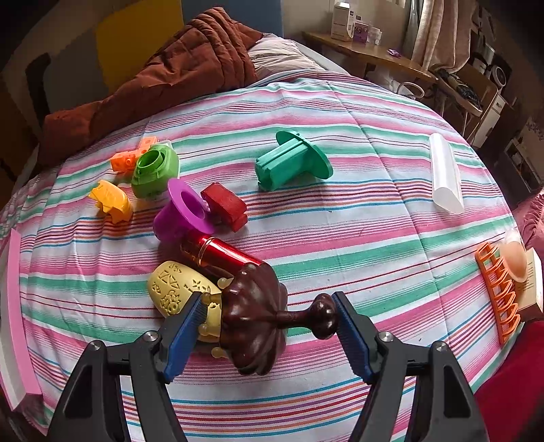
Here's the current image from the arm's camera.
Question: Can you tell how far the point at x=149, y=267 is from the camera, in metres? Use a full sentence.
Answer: The point at x=149, y=267 has a depth from the camera of 0.162 m.

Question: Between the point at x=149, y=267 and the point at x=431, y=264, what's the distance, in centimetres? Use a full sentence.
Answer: The straight-line distance between the point at x=149, y=267 and the point at x=431, y=264 is 26.5 cm.

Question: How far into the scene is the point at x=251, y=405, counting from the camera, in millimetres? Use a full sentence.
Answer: Relative to the camera, the point at x=251, y=405 sits at a depth of 112 mm.

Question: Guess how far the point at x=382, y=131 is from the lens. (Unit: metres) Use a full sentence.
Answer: In camera coordinates, the point at x=382, y=131 has a depth of 0.249 m.

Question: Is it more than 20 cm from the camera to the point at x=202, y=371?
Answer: No

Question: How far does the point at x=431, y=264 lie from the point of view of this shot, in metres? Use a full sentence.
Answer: The point at x=431, y=264 appears at a camera distance of 0.158 m.

